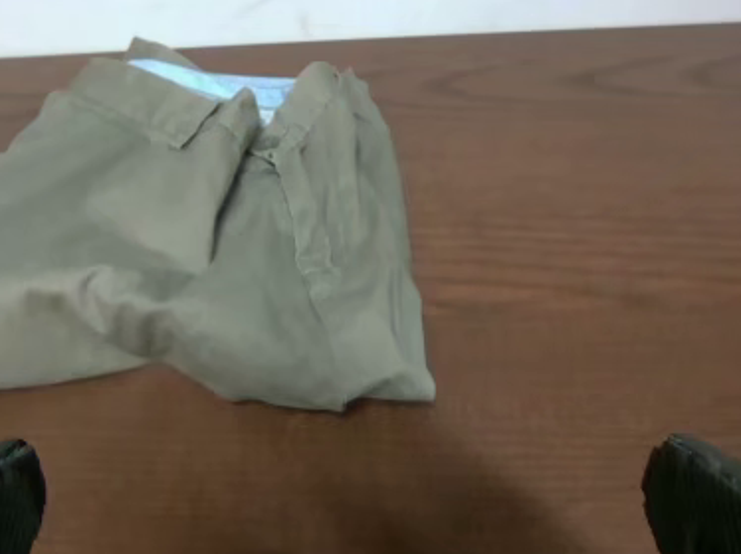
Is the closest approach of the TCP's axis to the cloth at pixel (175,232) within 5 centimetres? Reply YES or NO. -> NO
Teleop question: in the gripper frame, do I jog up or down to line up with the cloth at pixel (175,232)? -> down
